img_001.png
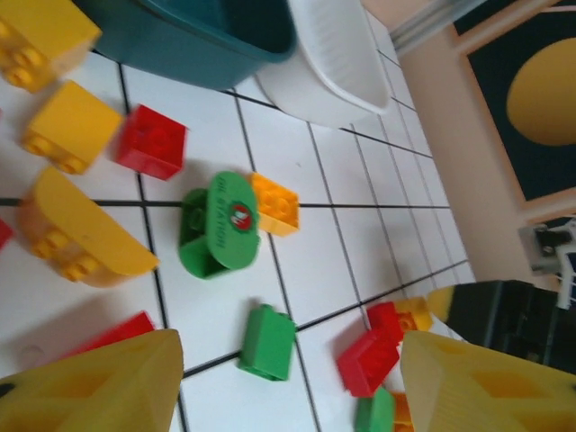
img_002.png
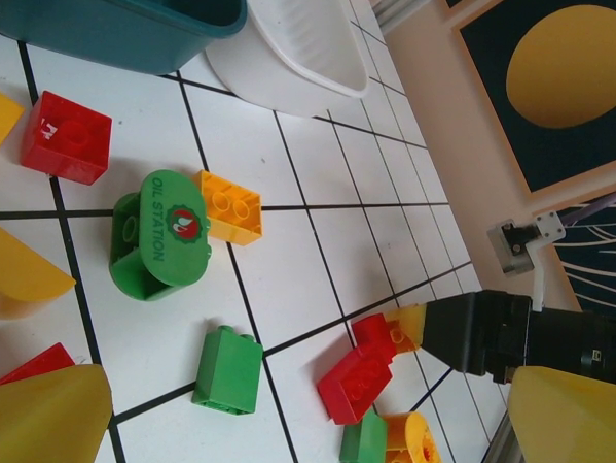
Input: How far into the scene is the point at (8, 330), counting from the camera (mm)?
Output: about 162 millimeters
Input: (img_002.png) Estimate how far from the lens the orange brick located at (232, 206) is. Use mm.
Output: about 254 millimeters
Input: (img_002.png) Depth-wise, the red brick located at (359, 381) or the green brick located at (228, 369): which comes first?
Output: the green brick
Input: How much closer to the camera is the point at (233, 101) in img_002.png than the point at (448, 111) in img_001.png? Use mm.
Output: 384 millimeters
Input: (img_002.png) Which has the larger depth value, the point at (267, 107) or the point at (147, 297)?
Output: the point at (267, 107)
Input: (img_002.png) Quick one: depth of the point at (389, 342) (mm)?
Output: about 341 millimeters
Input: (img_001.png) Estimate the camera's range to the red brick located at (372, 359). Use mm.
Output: about 290 millimeters
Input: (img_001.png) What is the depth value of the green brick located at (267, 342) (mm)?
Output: about 226 millimeters
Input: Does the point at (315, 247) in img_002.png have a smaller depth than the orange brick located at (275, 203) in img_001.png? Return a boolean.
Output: false
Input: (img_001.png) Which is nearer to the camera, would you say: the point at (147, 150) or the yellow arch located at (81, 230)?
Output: the yellow arch located at (81, 230)
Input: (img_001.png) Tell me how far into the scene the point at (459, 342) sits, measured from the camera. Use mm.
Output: about 82 millimeters
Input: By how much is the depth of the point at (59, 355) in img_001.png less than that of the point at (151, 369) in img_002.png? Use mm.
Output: 44 millimeters
